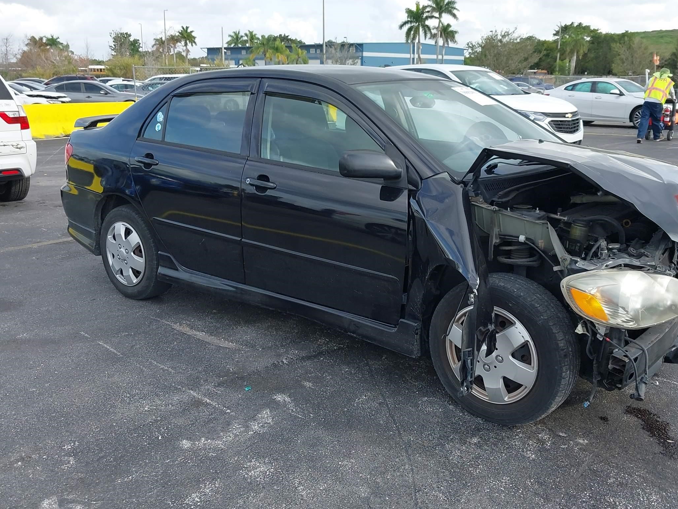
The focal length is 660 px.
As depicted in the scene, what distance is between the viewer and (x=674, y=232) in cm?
292

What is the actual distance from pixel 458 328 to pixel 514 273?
401 mm

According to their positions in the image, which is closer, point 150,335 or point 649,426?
point 649,426

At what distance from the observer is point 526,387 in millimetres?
3015

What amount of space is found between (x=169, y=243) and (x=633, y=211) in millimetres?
2923

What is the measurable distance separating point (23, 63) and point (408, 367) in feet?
206

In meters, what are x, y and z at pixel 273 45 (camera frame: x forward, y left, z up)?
(69.44, 6.89, 22.00)

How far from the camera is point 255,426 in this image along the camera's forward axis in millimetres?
3263

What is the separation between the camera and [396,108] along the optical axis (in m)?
3.68

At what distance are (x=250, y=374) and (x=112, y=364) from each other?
2.83 ft

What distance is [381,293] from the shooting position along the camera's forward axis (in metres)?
3.46

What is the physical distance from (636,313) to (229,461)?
1868 mm

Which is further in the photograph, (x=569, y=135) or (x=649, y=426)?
(x=569, y=135)

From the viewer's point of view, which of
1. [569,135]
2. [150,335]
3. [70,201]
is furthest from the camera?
[569,135]

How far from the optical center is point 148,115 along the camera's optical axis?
471 centimetres

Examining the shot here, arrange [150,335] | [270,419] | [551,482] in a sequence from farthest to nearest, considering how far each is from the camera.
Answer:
[150,335], [270,419], [551,482]

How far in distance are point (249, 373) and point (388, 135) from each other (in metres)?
1.57

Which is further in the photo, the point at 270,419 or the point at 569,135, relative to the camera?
the point at 569,135

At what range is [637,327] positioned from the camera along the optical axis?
8.72 feet

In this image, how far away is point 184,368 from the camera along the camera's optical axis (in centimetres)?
392

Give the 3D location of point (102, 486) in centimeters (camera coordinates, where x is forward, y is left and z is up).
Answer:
(282, 100, -98)

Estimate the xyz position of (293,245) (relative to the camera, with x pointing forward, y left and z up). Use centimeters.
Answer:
(377, 26, 5)

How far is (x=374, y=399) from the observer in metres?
3.49
